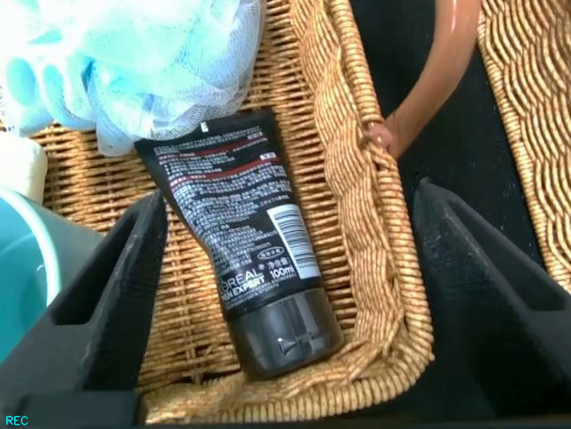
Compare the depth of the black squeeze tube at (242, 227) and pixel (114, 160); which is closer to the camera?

the black squeeze tube at (242, 227)

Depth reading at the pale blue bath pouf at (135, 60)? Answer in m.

0.147 m

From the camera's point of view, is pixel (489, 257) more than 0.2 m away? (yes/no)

no

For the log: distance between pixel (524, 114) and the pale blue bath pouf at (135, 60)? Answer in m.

0.217 m

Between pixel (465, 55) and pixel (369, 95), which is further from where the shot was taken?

pixel (369, 95)

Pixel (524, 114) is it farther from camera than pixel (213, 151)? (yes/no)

yes

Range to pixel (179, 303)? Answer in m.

0.200 m

